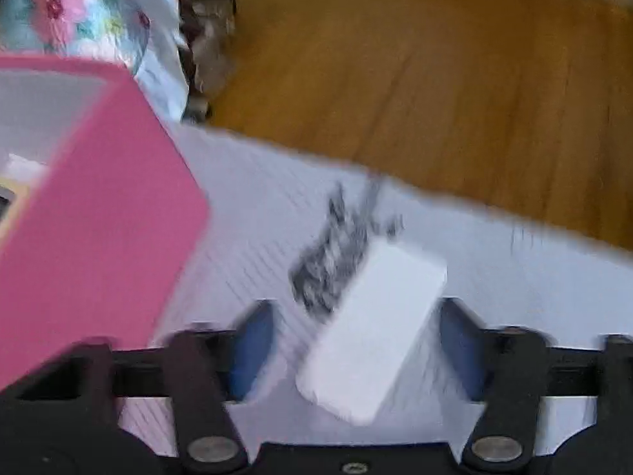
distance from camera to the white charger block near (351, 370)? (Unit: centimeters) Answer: ~21.2 centimeters
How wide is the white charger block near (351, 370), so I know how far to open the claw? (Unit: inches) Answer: ~1.6 inches
